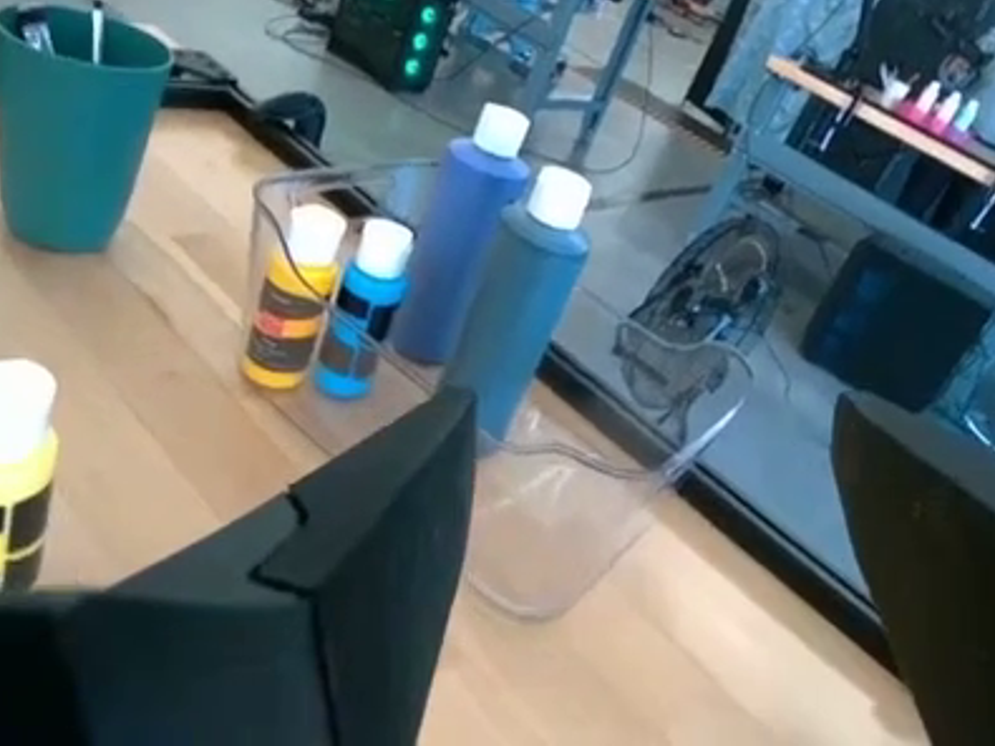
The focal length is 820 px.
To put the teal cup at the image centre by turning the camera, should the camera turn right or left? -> Left
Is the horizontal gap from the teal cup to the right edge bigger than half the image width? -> Yes
